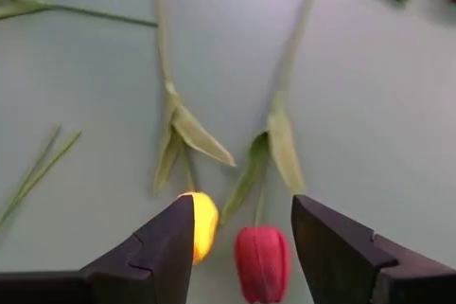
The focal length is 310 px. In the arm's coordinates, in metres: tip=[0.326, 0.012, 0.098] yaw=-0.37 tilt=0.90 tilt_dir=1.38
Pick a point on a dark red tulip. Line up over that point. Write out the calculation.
Dark red tulip: pixel (261, 262)
Going straight down, the gripper lands at: (269, 254)
Gap right in the picture ≈ -0.005 m
Gap up in the picture ≈ -0.004 m
Picture right, in the arm's axes = (cos(yaw), sin(yaw)) = (cos(-0.37), sin(-0.37)) = (0.932, -0.362)
Picture up, in the arm's axes = (-sin(yaw), cos(yaw)) = (0.362, 0.932)
Move = gap right · picture right + gap up · picture up = -0.005 · (0.932, -0.362) + (-0.004) · (0.362, 0.932) = (-0.006, -0.002) m
New position = tip + move = (0.326, 0.012) + (-0.006, -0.002) = (0.320, 0.010) m
Length of the move = √((-0.006)² + (-0.002)²) = 0.006 m
Lined up to begin with (within 0.02 m)? 0.006 < 0.02, so yes
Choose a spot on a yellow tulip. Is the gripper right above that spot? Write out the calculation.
Yellow tulip: pixel (201, 224)
Going straight down, the gripper lands at: (269, 254)
Gap right in the picture ≈ -0.039 m
Gap up in the picture ≈ 0.018 m
Picture right, in the arm's axes = (cos(yaw), sin(yaw)) = (cos(-0.37), sin(-0.37)) = (0.932, -0.362)
Picture up, in the arm's axes = (-sin(yaw), cos(yaw)) = (0.362, 0.932)
Move = gap right · picture right + gap up · picture up = -0.039 · (0.932, -0.362) + 0.018 · (0.362, 0.932) = (-0.030, 0.031) m
New position = tip + move = (0.326, 0.012) + (-0.030, 0.031) = (0.296, 0.043) m
Length of the move = √((-0.030)² + 0.031²) = 0.043 m
Lined up (within 0.02 m)? 0.043 ≥ 0.02, so no
